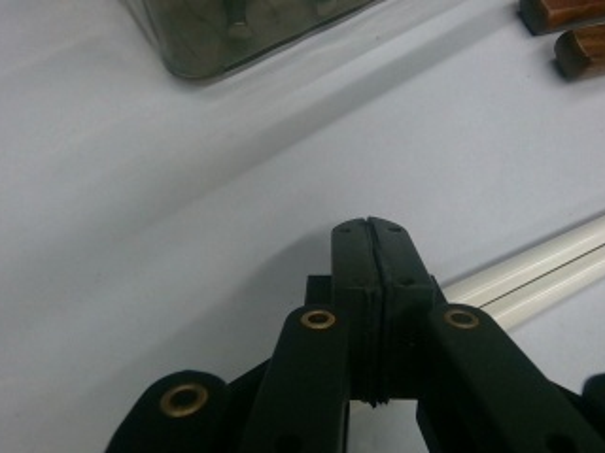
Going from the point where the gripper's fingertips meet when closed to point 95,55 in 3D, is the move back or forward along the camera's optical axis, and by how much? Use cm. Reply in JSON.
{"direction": "forward", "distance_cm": 2.4}

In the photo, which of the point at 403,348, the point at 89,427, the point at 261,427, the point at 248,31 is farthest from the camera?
the point at 248,31

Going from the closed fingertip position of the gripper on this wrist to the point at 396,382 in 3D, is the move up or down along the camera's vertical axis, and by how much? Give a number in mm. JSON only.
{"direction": "down", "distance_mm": 21}

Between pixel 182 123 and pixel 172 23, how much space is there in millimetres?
28

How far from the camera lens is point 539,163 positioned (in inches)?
4.93

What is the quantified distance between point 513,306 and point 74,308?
11.6cm

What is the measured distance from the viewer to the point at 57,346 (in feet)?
0.344

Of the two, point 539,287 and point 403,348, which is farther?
point 539,287

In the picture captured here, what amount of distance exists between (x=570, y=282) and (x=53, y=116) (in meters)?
0.160

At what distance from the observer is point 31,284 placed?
0.362 feet

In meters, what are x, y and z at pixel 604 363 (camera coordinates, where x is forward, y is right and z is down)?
(0.104, 0.081, 0.037)

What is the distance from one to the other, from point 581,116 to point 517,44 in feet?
0.113

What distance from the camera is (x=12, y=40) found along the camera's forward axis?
0.138 meters

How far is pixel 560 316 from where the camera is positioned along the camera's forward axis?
108 mm

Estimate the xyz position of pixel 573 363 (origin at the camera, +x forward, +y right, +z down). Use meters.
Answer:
(0.104, 0.072, 0.037)

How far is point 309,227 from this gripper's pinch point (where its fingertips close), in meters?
0.017

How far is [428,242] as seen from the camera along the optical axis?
0.116 metres

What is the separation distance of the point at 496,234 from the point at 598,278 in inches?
1.24

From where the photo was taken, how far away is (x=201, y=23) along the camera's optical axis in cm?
11.2

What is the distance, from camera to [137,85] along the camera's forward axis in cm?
13.2

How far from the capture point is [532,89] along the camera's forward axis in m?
0.135

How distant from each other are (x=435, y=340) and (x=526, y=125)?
0.324ft

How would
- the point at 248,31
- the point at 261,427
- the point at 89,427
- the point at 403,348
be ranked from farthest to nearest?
the point at 248,31 > the point at 89,427 > the point at 403,348 > the point at 261,427

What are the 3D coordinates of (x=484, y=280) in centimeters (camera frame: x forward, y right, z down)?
(11.1, 5.1, 1.5)

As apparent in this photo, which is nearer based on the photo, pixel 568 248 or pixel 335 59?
pixel 568 248

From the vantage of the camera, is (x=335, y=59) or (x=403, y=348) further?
(x=335, y=59)

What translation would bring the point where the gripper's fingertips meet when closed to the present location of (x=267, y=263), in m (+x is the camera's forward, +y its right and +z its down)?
(0.000, -0.026, 0.002)
